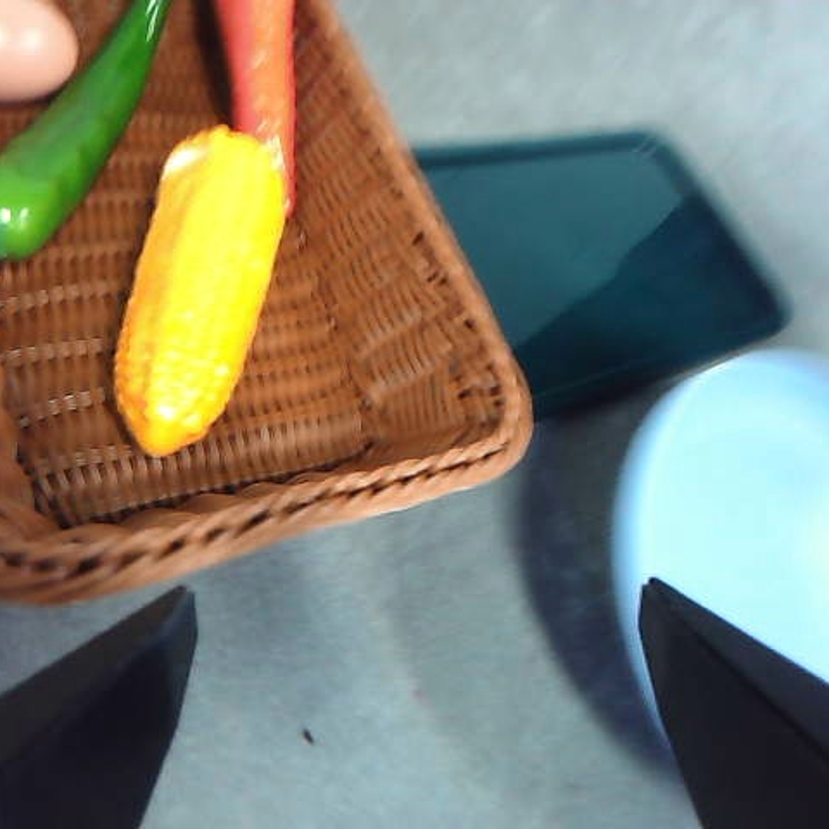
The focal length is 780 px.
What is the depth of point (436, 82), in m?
0.47
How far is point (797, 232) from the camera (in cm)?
55.3
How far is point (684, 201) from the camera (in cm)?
50.9
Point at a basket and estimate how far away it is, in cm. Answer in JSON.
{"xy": [425, 373], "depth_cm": 31.0}
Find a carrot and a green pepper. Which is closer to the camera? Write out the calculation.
Carrot: pixel (261, 76), depth ≈ 33.8 cm
Green pepper: pixel (52, 147), depth ≈ 28.7 cm
Comparison: 28.7 < 33.8
Closer to the camera: green pepper
